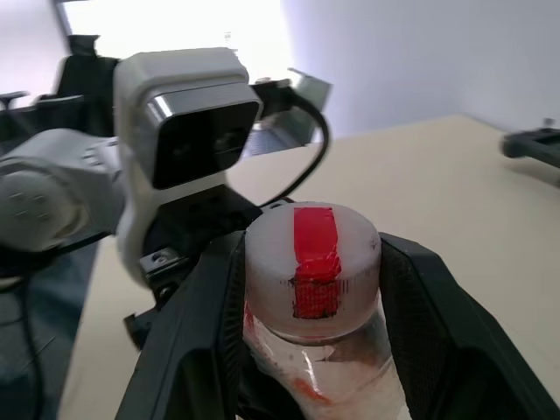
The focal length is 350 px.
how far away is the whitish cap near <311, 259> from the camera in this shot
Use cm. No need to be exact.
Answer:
It's roughly 8 centimetres from the lens.
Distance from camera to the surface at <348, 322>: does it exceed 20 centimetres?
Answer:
no
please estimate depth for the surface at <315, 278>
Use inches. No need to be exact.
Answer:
Approximately 3 inches.
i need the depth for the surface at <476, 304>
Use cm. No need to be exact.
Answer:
I'd say 7 centimetres.
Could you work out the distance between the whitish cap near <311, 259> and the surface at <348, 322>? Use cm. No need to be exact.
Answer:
Straight line: 2 centimetres.
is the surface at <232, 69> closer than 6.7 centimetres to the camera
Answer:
no
